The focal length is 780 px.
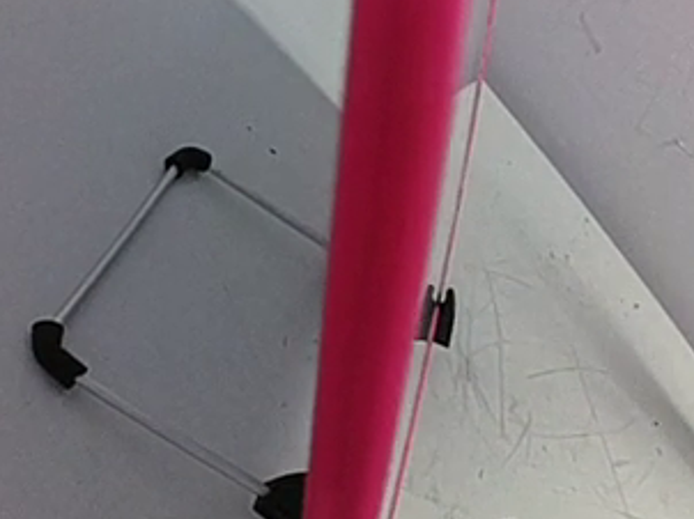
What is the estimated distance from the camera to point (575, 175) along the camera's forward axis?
78.5cm

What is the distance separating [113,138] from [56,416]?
0.150m

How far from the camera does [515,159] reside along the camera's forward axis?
69.9 cm

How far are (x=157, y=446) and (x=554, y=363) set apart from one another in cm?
32.3

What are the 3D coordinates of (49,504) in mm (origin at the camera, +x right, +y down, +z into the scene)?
(-96, 81, 235)

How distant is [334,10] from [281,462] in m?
0.421

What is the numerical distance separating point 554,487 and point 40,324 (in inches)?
12.10

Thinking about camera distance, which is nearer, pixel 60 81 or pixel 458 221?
pixel 60 81

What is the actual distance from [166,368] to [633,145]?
595 mm

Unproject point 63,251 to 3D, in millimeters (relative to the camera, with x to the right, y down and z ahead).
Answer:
(-113, -2, 298)

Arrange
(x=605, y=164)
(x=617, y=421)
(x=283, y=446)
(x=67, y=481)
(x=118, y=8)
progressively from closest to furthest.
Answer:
(x=67, y=481), (x=283, y=446), (x=118, y=8), (x=617, y=421), (x=605, y=164)

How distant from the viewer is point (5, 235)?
0.922ft

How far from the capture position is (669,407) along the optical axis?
620 mm

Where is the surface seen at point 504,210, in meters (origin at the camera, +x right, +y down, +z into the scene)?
(0.125, -0.038, 0.614)

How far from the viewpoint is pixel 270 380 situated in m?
0.337

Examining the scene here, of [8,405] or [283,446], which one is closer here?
[8,405]

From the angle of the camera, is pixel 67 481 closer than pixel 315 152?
Yes

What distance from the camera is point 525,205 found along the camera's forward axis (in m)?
0.646

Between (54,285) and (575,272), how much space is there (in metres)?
0.467

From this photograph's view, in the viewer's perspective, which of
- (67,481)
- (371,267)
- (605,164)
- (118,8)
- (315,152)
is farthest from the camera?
(605,164)

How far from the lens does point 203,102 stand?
1.382 feet

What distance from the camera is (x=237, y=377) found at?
1.064 feet

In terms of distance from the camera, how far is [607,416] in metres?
0.533
